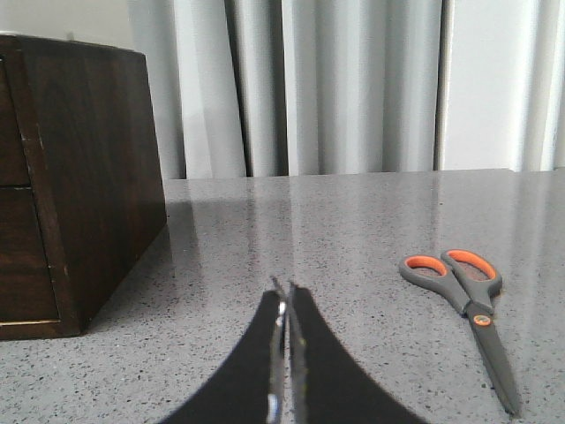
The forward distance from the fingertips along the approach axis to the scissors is 168 mm.
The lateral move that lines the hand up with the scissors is 134 mm right.
